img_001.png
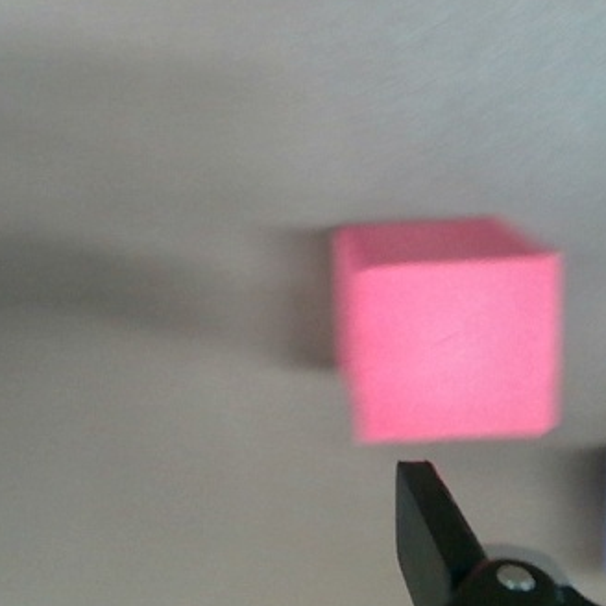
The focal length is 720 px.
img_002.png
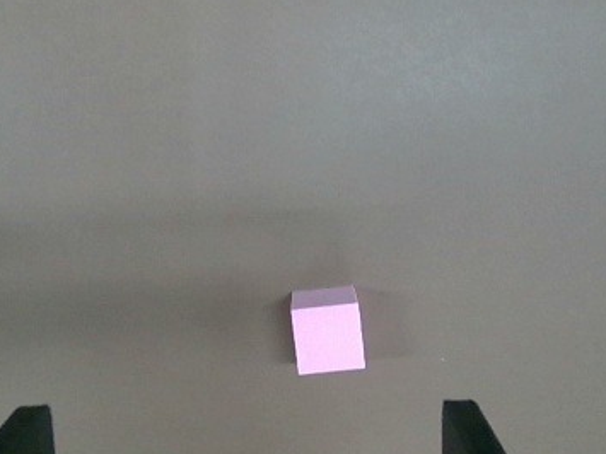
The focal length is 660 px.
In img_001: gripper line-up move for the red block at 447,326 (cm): right by 7.9 and up by 1.8
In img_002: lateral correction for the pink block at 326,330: right
